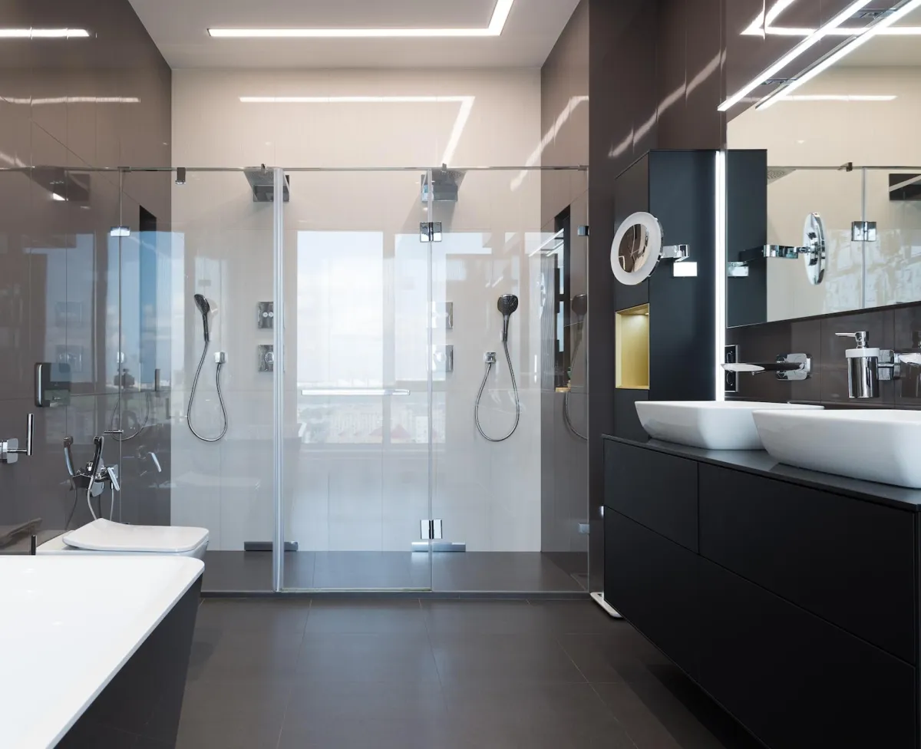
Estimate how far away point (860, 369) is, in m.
2.047
